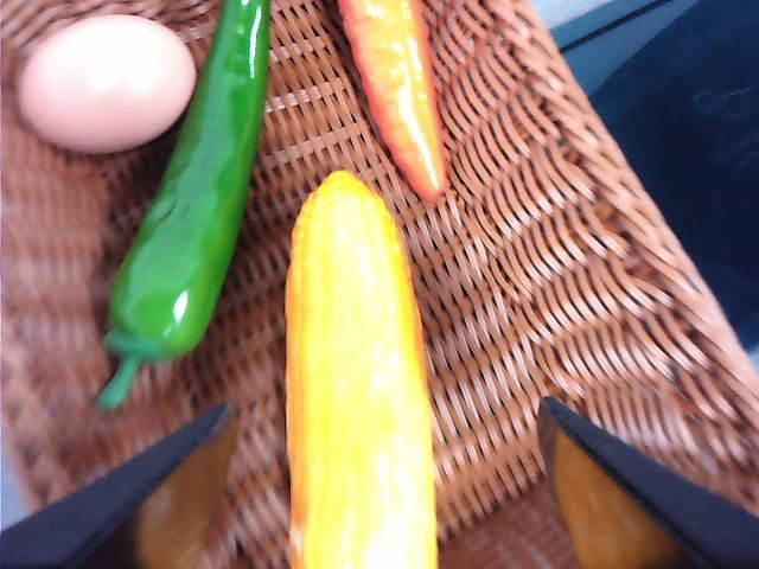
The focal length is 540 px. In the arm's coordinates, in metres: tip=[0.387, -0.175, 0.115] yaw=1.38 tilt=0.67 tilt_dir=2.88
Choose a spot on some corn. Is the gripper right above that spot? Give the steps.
Corn: at (357, 392)
Spot straight below the gripper: (385, 424)
Error right in the image ≈ -0.009 m
Error up in the image ≈ 0.008 m
Image right, in the arm's axes = (cos(yaw), sin(yaw)) = (cos(1.38), sin(1.38)) = (0.190, 0.982)
Image up, in the arm's axes = (-sin(yaw), cos(yaw)) = (-0.982, 0.190)
Move = error right × image right + error up × image up = -0.009 × (0.190, 0.982) + 0.008 × (-0.982, 0.190) = (-0.010, -0.007) m
Target = tip + move = (0.387, -0.175) + (-0.010, -0.007) = (0.377, -0.182) m
Distance to move = √((-0.010)² + (-0.007)²) = 0.012 m
Lined up (within 0.02 m)? 0.012 < 0.02, so yes
